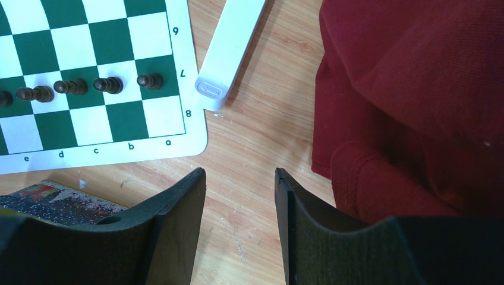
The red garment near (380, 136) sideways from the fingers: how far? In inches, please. right 4.1
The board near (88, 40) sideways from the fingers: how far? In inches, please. left 5.6
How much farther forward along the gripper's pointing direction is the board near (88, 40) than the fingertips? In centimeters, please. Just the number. 14.0
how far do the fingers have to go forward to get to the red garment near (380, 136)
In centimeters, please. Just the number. 4.5
